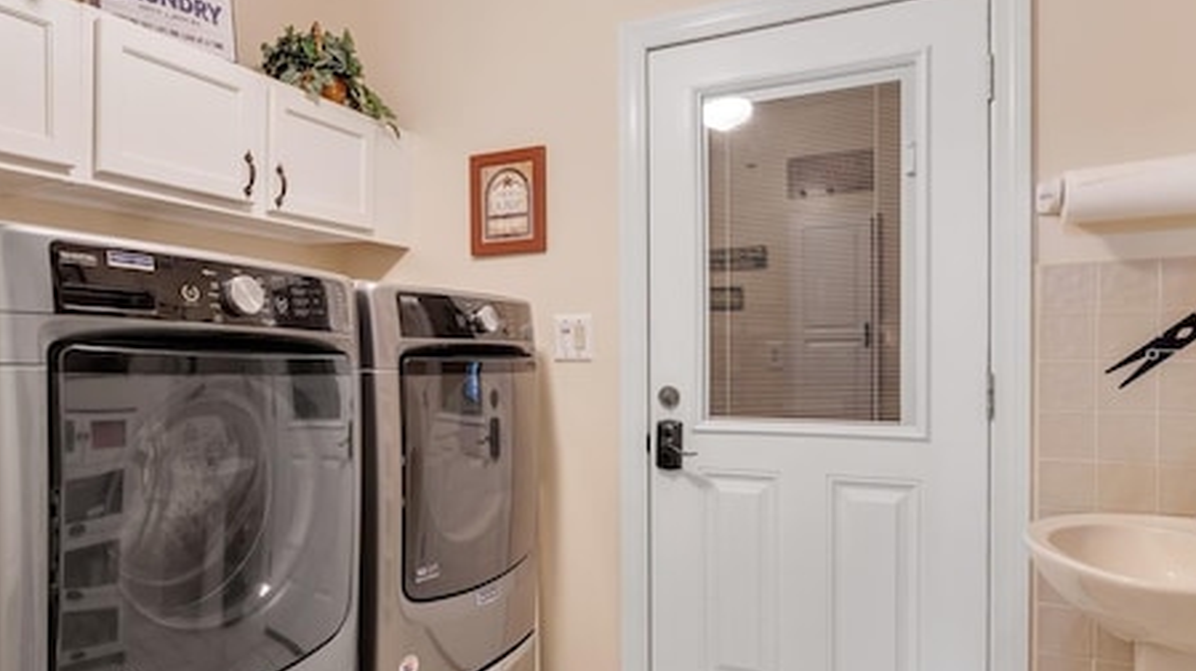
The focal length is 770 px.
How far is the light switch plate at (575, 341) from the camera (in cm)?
237.5
